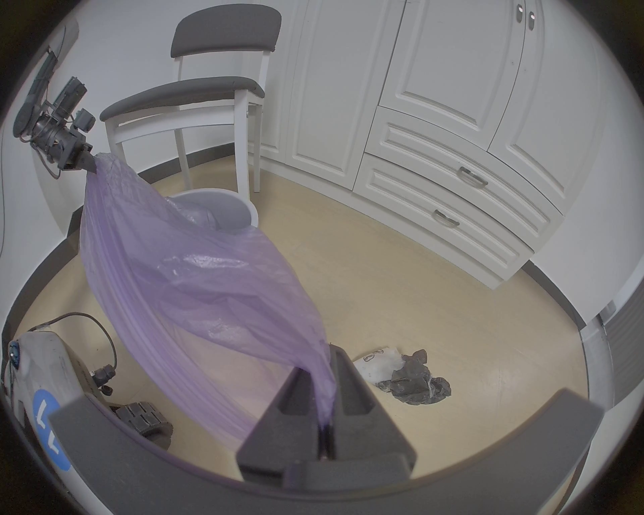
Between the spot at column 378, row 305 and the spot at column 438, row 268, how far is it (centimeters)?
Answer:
It comes to 35.8 centimeters.
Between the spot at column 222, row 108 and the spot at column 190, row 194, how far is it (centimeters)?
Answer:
It comes to 18.3 centimeters.
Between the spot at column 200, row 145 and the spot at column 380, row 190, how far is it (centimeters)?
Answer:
It comes to 114.8 centimeters.
